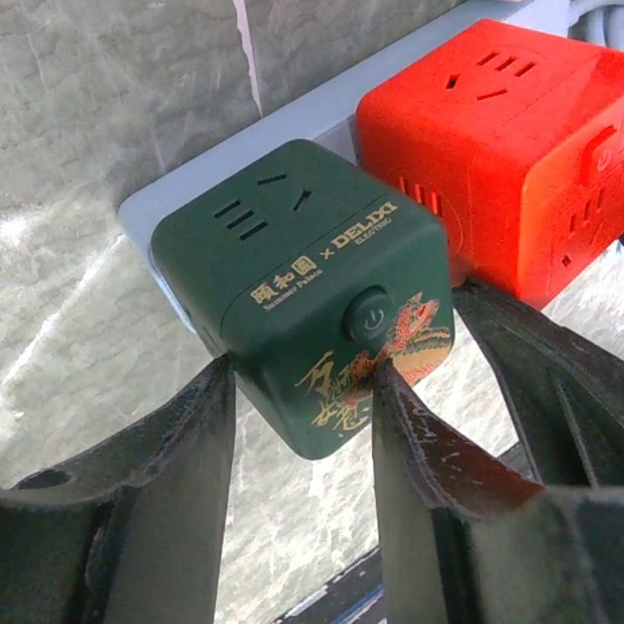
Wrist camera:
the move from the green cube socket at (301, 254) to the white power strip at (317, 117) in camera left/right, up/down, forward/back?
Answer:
0.003 metres right / 0.045 metres up / 0.046 metres forward.
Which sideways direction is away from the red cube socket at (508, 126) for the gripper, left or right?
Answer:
Left.
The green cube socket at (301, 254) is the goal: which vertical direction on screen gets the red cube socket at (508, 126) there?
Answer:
Down.
